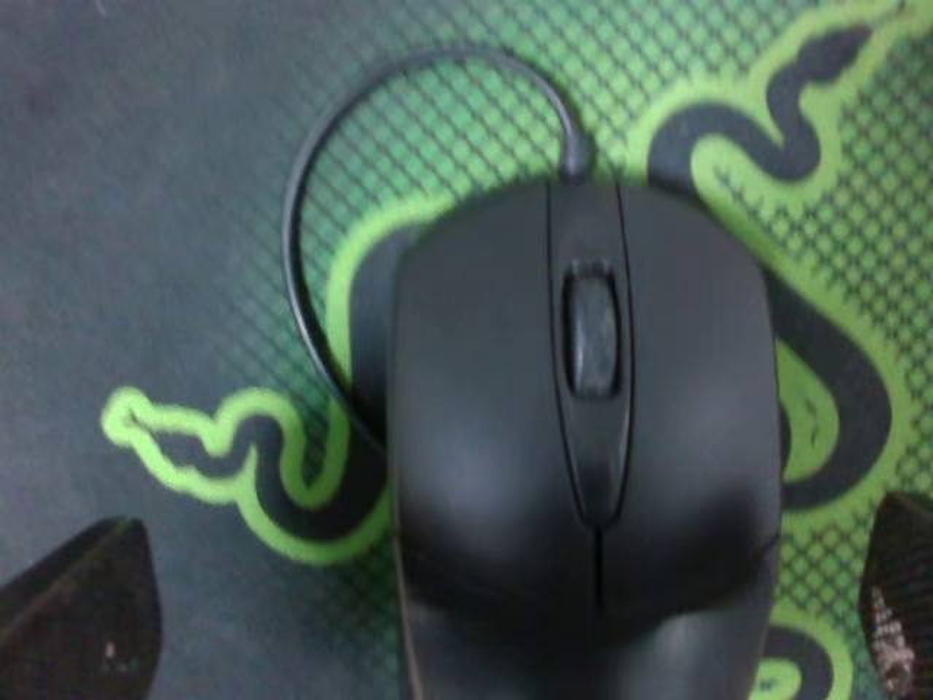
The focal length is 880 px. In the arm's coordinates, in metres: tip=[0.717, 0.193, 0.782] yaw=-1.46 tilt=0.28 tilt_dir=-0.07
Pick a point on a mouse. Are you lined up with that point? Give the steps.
Mouse: at (585, 426)
Spot straight below the gripper: (498, 570)
Gap right in the image ≈ 0.012 m
Gap up in the image ≈ 0.021 m
Image right, in the arm's axes = (cos(yaw), sin(yaw)) = (cos(-1.46), sin(-1.46)) = (0.111, -0.994)
Image up, in the arm's axes = (-sin(yaw), cos(yaw)) = (0.994, 0.111)
Move = gap right · image right + gap up · image up = 0.012 · (0.111, -0.994) + 0.021 · (0.994, 0.111) = (0.022, -0.010) m
Target = tip + move = (0.717, 0.193) + (0.022, -0.010) = (0.739, 0.183) m
Distance to move = √(0.022² + (-0.010)²) = 0.024 m
Lined up (within 0.02 m)? 0.024 ≥ 0.02, so no
